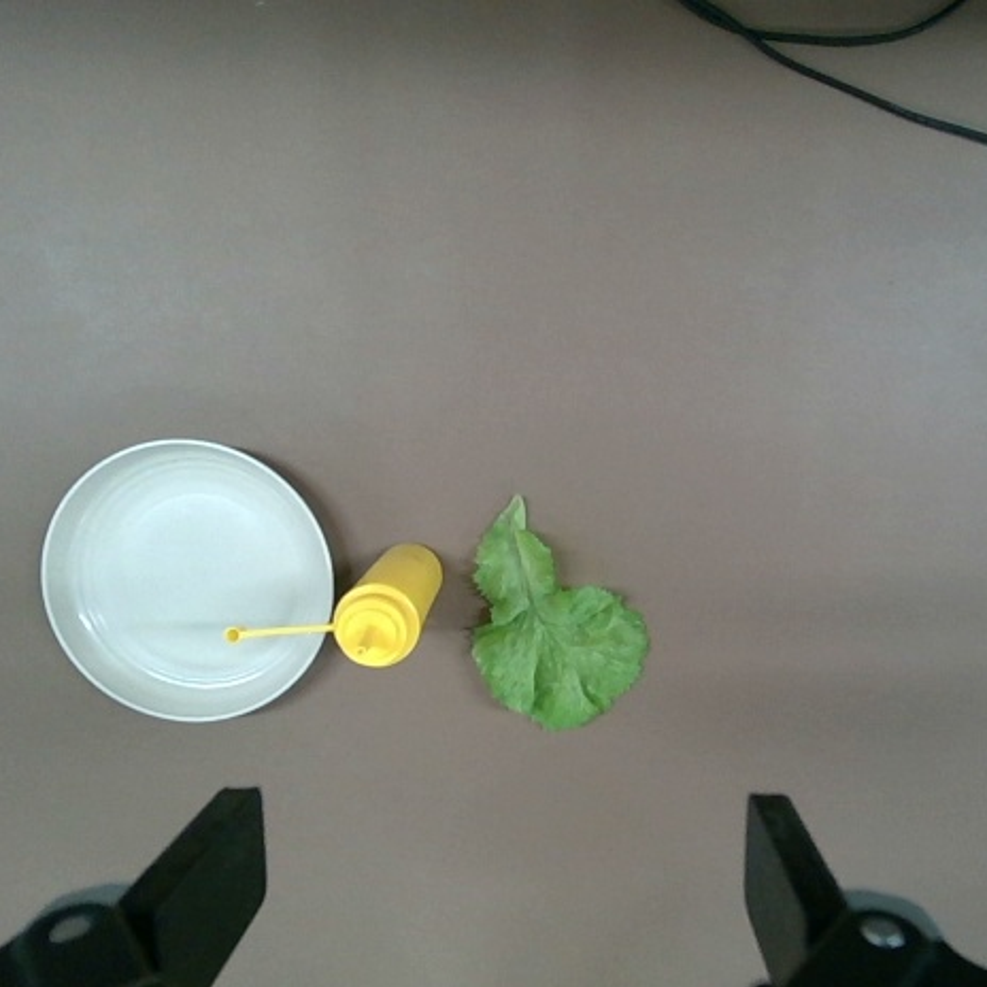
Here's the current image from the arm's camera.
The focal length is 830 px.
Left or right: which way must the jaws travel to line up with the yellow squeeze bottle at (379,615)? Left
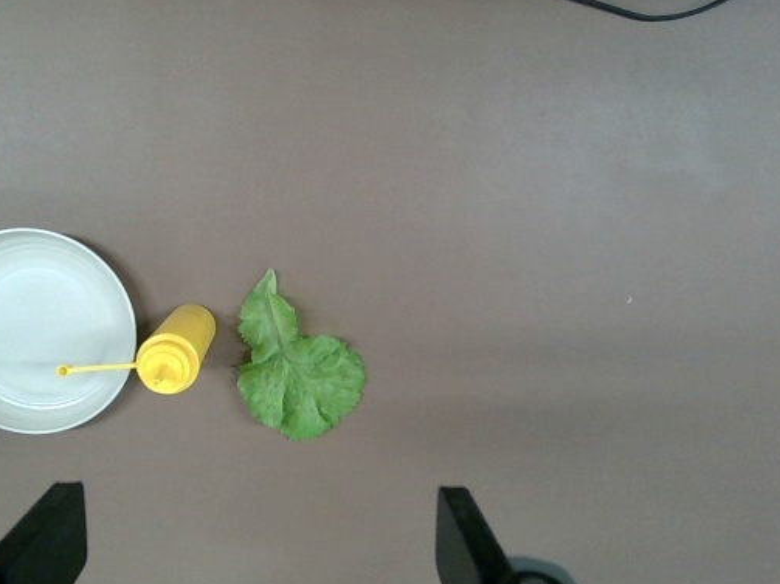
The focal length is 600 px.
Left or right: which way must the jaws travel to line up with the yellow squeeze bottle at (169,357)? Left
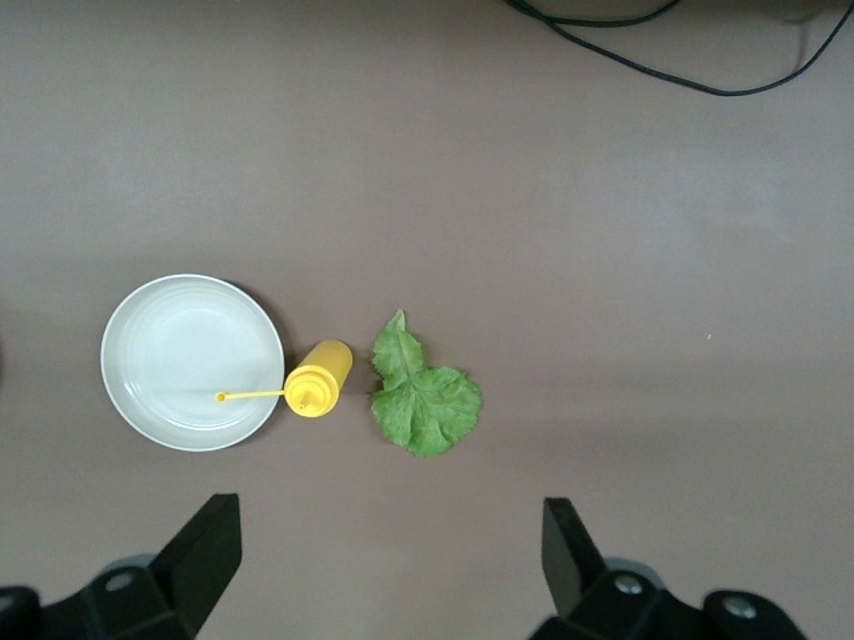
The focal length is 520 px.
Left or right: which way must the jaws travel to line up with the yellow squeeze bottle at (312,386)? Left
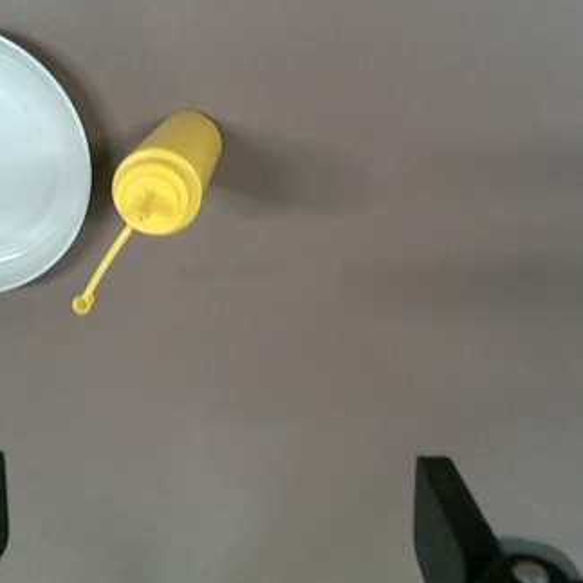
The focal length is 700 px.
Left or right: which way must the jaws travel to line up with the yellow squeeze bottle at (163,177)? Left
